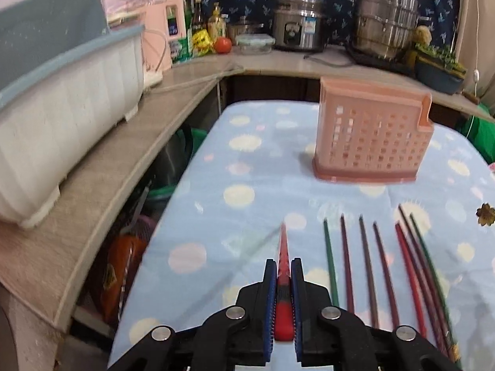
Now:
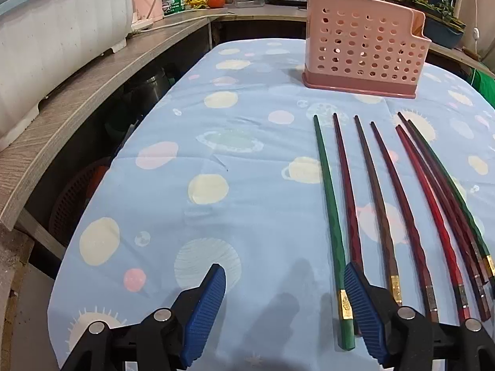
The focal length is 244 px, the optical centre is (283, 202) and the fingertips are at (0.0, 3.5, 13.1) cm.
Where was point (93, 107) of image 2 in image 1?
[120, 206]
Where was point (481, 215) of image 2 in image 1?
[459, 304]
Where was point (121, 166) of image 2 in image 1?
[154, 265]
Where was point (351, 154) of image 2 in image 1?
[354, 262]
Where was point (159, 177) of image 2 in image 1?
[194, 283]
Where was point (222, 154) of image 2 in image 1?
[247, 265]
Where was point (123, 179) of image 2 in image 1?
[159, 281]
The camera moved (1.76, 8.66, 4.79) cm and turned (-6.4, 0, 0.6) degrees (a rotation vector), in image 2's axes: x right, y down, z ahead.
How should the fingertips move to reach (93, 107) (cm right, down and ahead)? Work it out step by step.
In image 1: (120, 206)
Lens distortion: too large to triangulate
Estimated depth ≈ 19.8 cm
Right of the camera ≈ -21.6 cm
Down from the camera ≈ -10.8 cm
From the fingertips = (right, down, depth) - fingertips = (-21.6, -10.8, 19.8) - (0.0, 3.5, 13.1) = (-21.6, -14.3, 6.7) cm
Would closing now pinch that exact spot? no
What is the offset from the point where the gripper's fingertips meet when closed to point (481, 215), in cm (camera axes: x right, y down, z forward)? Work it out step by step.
In image 1: (459, 304)
Lens distortion: too large to triangulate
Estimated depth ≈ 18.9 cm
Right of the camera ≈ 20.4 cm
Down from the camera ≈ 1.3 cm
From the fingertips = (right, down, depth) - fingertips = (20.4, 1.3, 18.9) - (0.0, 3.5, 13.1) = (20.4, -2.2, 5.8) cm
Would closing now pinch that exact spot? no
